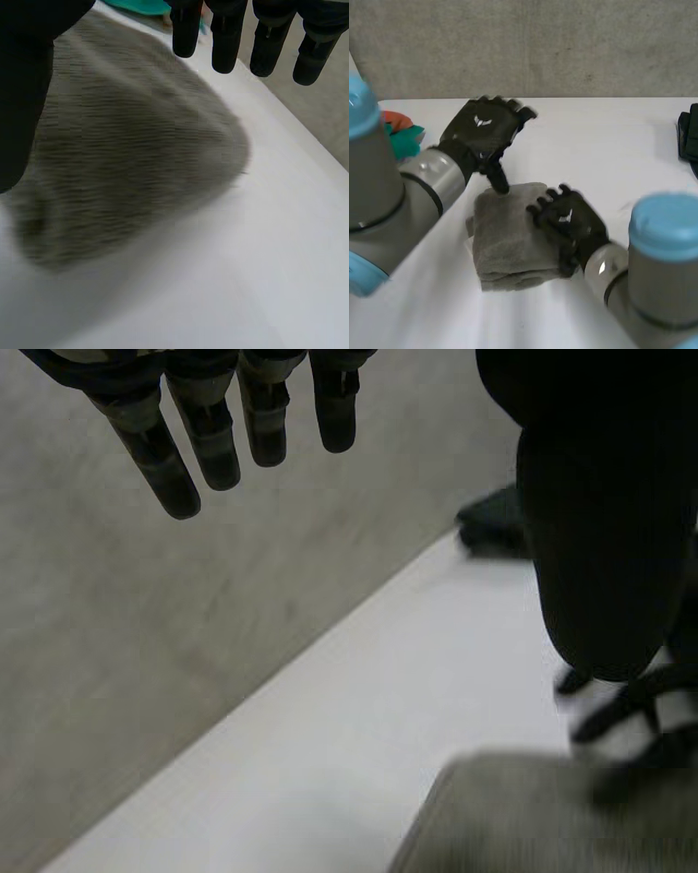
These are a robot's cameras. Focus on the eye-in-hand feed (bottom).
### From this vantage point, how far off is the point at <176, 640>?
Somewhere near 64.2 cm.

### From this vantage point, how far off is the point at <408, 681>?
Somewhere near 48.9 cm.

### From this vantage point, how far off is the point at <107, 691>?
Somewhere near 58.7 cm.

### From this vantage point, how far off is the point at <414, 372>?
Somewhere near 94.6 cm.

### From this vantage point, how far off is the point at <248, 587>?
Somewhere near 71.0 cm.

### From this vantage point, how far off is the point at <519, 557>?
Somewhere near 63.4 cm.

